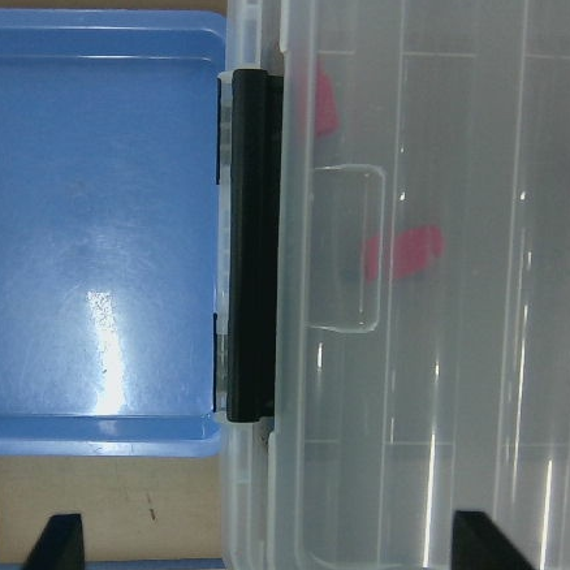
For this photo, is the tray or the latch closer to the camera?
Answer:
The latch.
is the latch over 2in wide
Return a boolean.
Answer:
False
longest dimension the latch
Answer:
7.0in.
